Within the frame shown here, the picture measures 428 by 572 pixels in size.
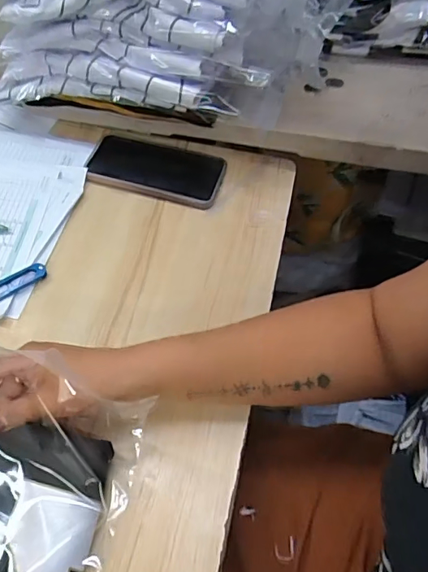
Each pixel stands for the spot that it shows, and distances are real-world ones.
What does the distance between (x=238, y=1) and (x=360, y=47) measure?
220mm

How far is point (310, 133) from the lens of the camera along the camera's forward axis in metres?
0.56

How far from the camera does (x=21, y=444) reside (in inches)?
14.05

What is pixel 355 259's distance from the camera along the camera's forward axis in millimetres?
977

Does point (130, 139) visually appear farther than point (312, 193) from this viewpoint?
No

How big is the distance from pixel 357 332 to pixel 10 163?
1.459 ft

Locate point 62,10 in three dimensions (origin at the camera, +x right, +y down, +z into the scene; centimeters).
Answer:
(-16.4, -29.6, 48.1)

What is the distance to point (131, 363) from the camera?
1.211 feet

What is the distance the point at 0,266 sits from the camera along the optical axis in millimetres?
482

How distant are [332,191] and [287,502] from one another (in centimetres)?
59.6

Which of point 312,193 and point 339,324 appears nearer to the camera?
point 339,324

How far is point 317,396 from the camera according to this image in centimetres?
40.1

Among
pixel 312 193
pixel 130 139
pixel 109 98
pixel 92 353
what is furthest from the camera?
pixel 312 193

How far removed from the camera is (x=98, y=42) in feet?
1.68

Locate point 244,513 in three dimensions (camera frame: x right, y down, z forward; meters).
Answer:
(0.022, 0.212, 0.471)

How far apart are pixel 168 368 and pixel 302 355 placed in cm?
10.4

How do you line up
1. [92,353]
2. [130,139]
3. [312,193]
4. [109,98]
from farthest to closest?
[312,193] → [130,139] → [109,98] → [92,353]

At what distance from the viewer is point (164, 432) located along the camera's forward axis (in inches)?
16.22

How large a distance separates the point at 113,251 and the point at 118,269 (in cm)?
2.7

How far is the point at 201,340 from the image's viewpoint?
389mm

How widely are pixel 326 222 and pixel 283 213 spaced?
1.197ft

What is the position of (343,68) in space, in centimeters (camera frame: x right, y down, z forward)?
(16.1, -28.5, 65.0)

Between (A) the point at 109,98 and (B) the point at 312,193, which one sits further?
(B) the point at 312,193
